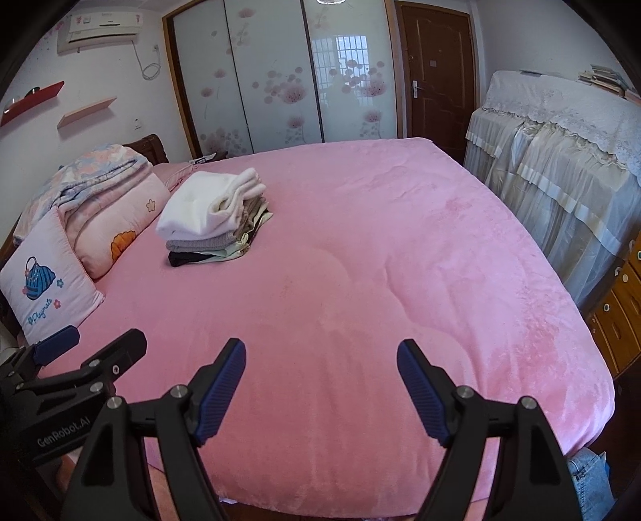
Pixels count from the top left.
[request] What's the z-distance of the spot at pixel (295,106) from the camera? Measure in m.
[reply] 1.84
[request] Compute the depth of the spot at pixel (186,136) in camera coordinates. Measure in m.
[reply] 2.01
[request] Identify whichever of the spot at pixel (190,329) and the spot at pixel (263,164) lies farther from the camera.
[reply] spot at pixel (263,164)
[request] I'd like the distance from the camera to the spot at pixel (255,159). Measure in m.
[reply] 1.44
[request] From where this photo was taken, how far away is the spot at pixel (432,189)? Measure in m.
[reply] 0.77
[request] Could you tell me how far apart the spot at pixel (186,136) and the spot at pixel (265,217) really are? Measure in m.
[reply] 2.18
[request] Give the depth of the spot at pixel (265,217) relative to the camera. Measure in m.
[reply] 0.76
